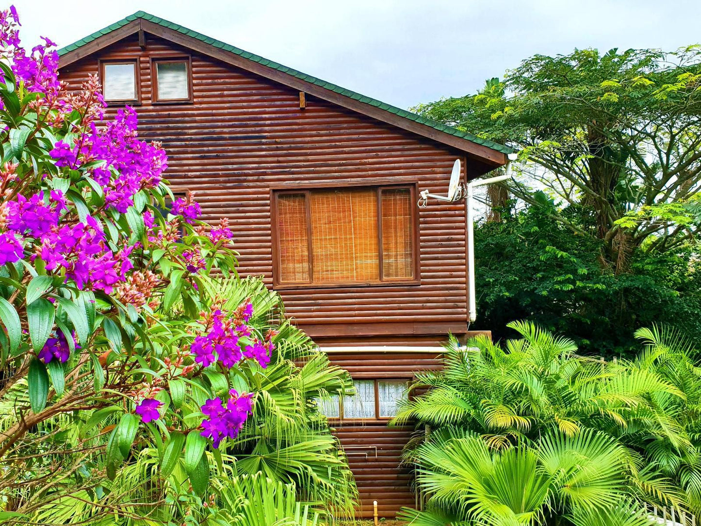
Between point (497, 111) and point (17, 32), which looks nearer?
point (17, 32)

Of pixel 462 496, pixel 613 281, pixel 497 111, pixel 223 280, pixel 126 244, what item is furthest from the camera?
pixel 497 111

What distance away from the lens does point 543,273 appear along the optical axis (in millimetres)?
14641

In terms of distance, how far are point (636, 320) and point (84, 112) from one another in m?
15.3

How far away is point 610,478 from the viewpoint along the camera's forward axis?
237 inches

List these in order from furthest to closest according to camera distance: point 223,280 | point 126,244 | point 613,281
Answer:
1. point 613,281
2. point 223,280
3. point 126,244

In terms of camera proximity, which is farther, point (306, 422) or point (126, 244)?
point (306, 422)

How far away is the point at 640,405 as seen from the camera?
6.88 m

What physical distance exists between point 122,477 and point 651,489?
224 inches

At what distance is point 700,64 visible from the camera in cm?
1417

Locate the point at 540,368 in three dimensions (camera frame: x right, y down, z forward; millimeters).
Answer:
(2405, 1334, 7246)

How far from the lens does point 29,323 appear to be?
1827 mm

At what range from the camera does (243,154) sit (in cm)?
904

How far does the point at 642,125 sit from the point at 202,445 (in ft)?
53.0

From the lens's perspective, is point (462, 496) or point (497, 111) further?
point (497, 111)

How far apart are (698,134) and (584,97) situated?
3.24m

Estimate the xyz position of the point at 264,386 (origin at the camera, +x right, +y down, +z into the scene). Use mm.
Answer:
(-899, 1290, 5965)

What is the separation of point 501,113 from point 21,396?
1458 cm

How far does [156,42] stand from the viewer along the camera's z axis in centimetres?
902

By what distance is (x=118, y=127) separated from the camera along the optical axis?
2.94 m

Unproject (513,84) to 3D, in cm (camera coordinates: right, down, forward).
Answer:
(481, -526, 1688)

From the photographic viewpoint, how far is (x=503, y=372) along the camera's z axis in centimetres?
730

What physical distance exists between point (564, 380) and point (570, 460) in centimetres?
126
